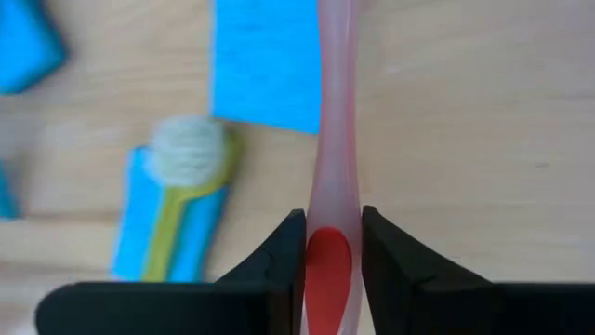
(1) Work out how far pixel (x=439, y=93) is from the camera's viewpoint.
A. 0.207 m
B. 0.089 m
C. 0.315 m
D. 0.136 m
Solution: D
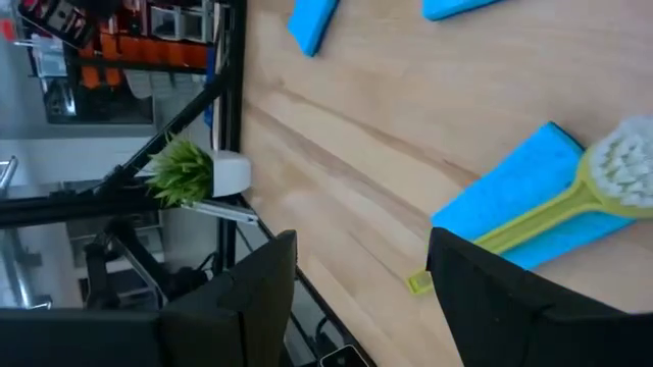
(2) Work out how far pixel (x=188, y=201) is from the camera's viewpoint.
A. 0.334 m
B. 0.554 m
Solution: B
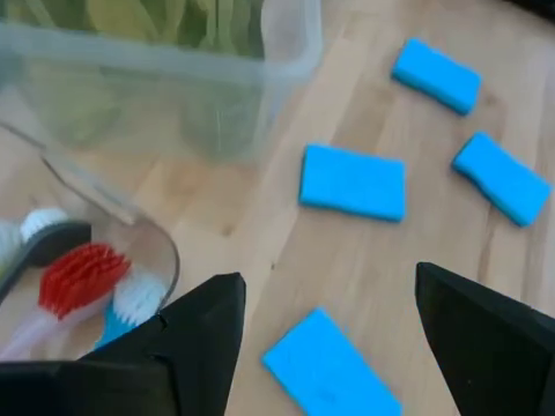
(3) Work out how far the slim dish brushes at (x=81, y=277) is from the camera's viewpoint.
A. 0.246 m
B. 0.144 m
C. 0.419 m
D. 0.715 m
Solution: A
